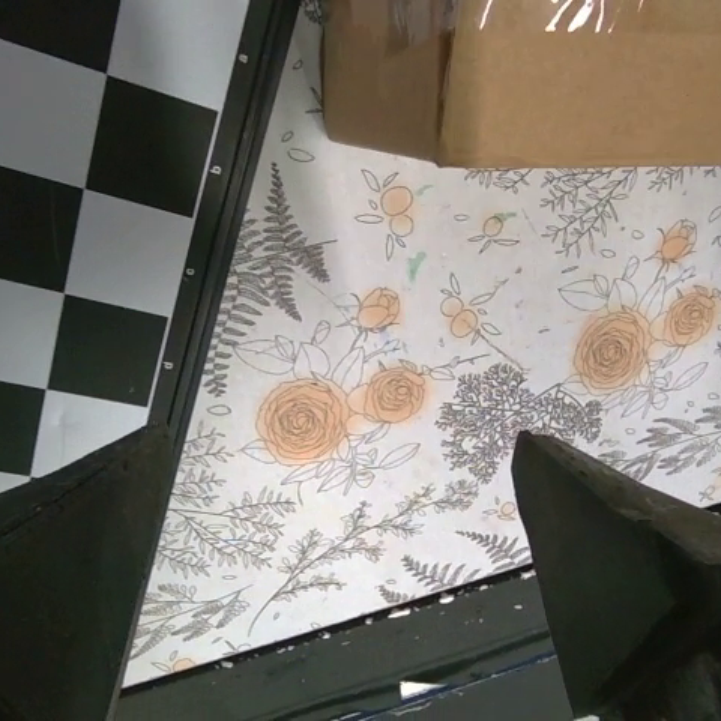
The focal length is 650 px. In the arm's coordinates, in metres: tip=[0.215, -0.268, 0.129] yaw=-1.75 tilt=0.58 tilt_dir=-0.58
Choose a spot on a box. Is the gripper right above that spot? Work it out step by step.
Box: pixel (470, 83)
Going straight down, the gripper lands at: (268, 317)
Offset right in the image ≈ 0.024 m
Offset up in the image ≈ 0.077 m
Image right, in the arm's axes = (cos(yaw), sin(yaw)) = (cos(-1.75), sin(-1.75)) = (-0.178, -0.984)
Image up, in the arm's axes = (-sin(yaw), cos(yaw)) = (0.984, -0.178)
Move = offset right × image right + offset up × image up = 0.024 × (-0.178, -0.984) + 0.077 × (0.984, -0.178) = (0.071, -0.037) m
New position = tip + move = (0.215, -0.268) + (0.071, -0.037) = (0.286, -0.305) m
Length of the move = √(0.071² + (-0.037)²) = 0.080 m
Lined up (within 0.02 m)? 0.080 ≥ 0.02, so no
